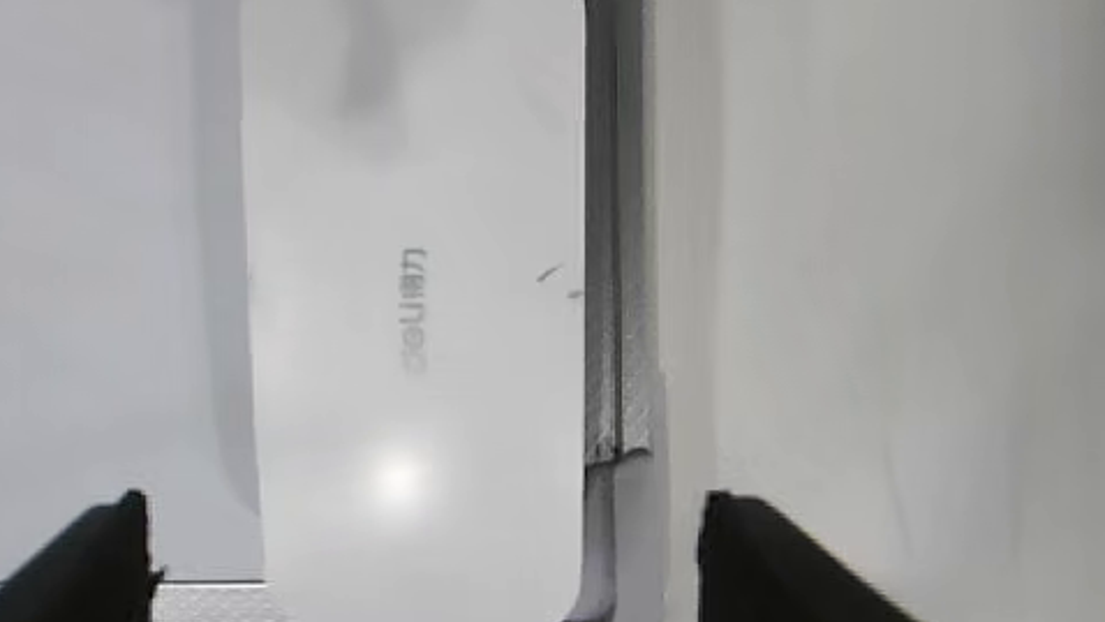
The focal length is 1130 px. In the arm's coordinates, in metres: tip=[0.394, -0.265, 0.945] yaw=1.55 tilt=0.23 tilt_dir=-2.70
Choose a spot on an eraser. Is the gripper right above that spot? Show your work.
Eraser: at (412, 290)
Where the gripper would land: (460, 367)
Offset right in the picture ≈ -0.009 m
Offset up in the picture ≈ 0.014 m
Picture right, in the arm's axes = (cos(yaw), sin(yaw)) = (cos(1.55), sin(1.55)) = (0.021, 1.000)
Picture up, in the arm's axes = (-sin(yaw), cos(yaw)) = (-1.000, 0.021)
Move = offset right · picture right + offset up · picture up = -0.009 · (0.021, 1.000) + 0.014 · (-1.000, 0.021) = (-0.014, -0.009) m
Target = tip + move = (0.394, -0.265) + (-0.014, -0.009) = (0.380, -0.274) m
Distance to move = √((-0.014)² + (-0.009)²) = 0.017 m
Lined up (within 0.02 m)? 0.017 < 0.02, so yes
